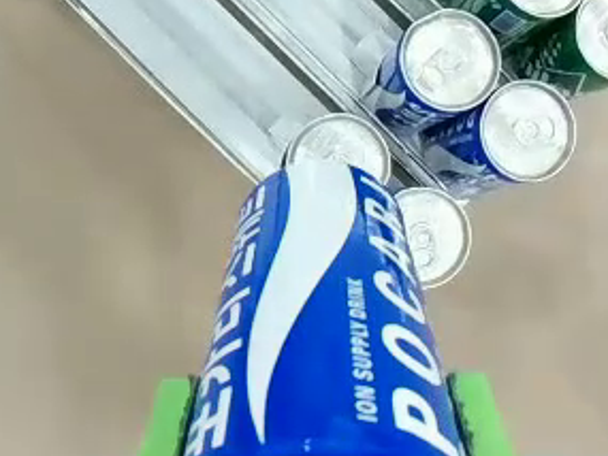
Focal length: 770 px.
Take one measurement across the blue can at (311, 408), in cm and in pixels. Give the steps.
True size ~ 4.4 cm
Edges: (195, 401), (455, 418)
Size in pixels = sqrt((455 - 195)**2 + (418 - 401)**2) = 261 px
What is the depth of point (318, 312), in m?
0.134
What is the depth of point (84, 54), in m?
0.498
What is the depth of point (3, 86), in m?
0.492
